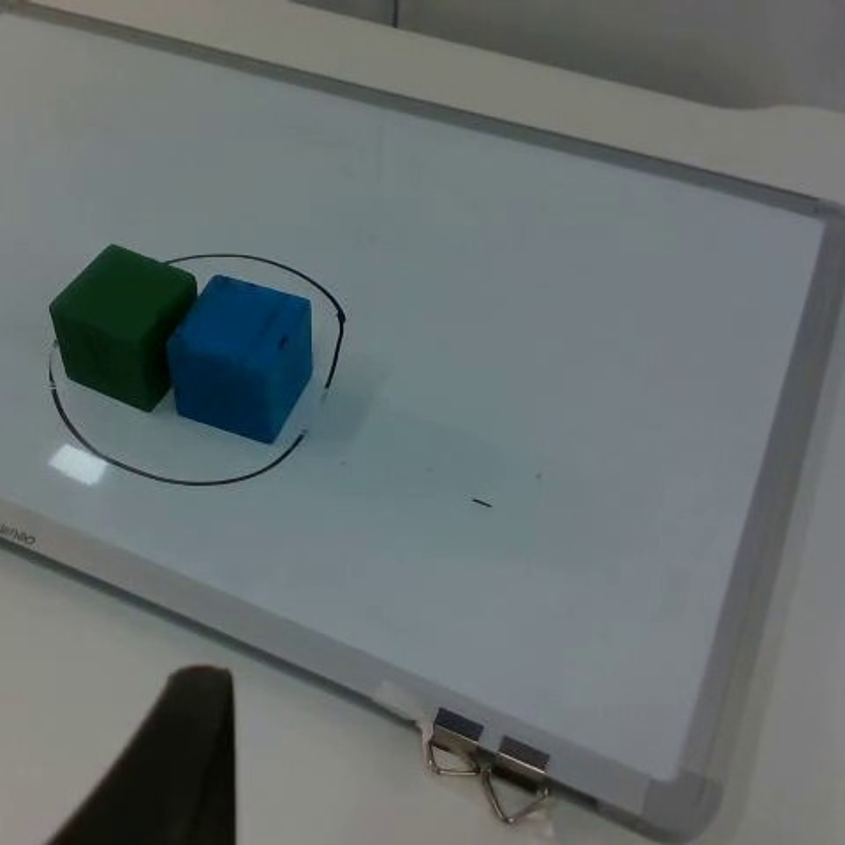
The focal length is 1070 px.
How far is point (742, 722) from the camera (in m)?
0.406
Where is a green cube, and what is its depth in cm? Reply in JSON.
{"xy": [115, 315], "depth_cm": 47.7}
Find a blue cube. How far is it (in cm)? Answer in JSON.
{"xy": [240, 351], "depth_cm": 46.0}
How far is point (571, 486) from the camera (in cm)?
47.5
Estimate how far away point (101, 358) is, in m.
0.486
